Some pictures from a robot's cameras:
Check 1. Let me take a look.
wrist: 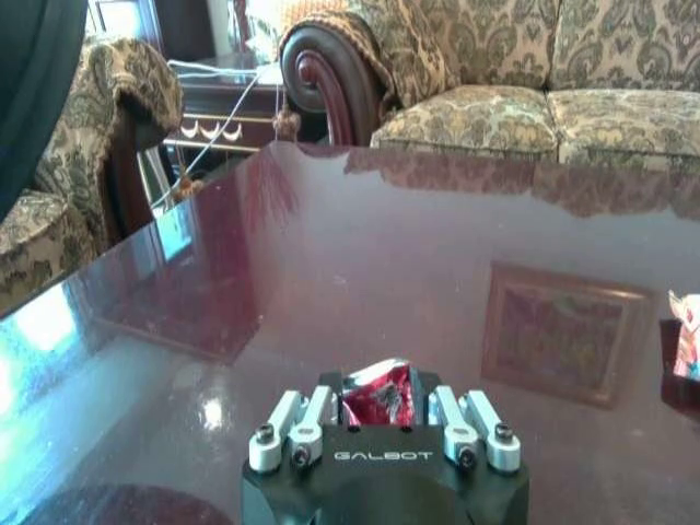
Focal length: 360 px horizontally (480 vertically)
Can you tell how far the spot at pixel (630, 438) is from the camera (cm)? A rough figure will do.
23 centimeters
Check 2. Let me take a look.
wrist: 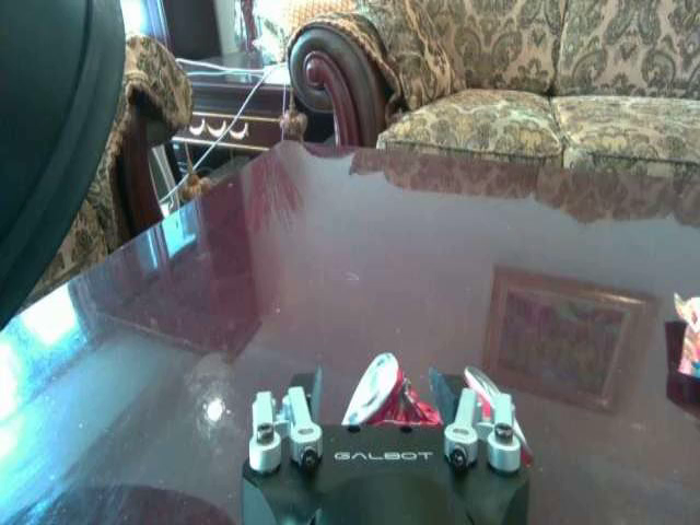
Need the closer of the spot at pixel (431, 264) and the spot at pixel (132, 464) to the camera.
the spot at pixel (132, 464)
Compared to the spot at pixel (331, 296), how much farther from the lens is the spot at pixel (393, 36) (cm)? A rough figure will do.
81 centimeters
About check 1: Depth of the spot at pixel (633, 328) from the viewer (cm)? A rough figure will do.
30 centimeters
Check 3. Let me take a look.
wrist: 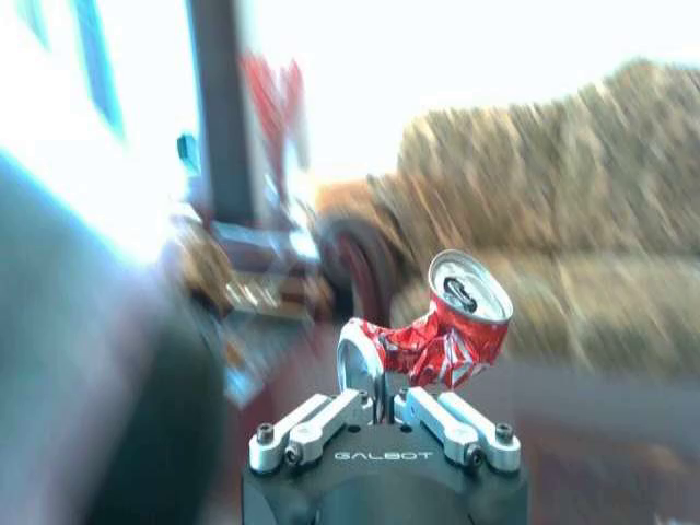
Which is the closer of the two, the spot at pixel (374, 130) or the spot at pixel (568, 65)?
the spot at pixel (568, 65)
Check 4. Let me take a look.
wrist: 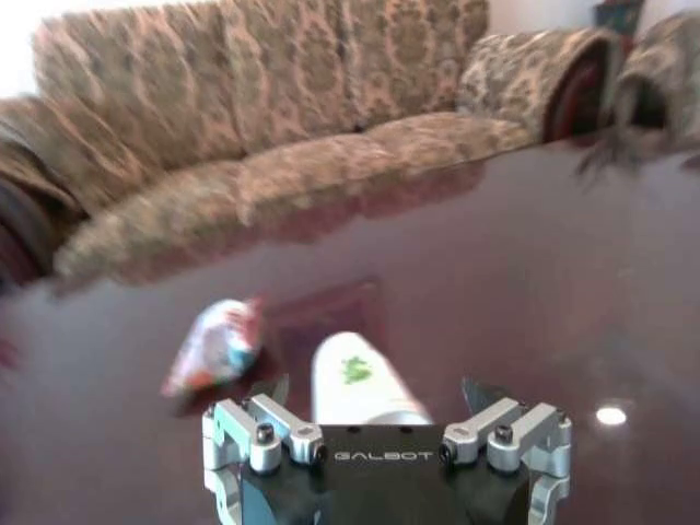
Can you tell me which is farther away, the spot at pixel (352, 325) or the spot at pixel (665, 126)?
the spot at pixel (665, 126)
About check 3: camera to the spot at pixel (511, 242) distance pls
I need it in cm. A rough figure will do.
131 centimeters
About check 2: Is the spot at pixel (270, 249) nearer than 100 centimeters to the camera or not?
yes
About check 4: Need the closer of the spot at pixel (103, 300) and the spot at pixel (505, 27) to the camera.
the spot at pixel (103, 300)
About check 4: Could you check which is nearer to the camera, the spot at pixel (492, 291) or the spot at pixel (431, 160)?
the spot at pixel (492, 291)
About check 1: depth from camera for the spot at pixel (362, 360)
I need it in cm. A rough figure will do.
29 centimeters
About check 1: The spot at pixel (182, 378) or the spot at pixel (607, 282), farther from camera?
the spot at pixel (607, 282)
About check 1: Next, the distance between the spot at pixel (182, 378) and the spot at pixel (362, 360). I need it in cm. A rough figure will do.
15 centimeters
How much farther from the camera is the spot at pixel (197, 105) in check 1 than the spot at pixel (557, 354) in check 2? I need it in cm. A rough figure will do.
116 centimeters
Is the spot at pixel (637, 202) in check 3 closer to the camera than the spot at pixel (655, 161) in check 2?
no
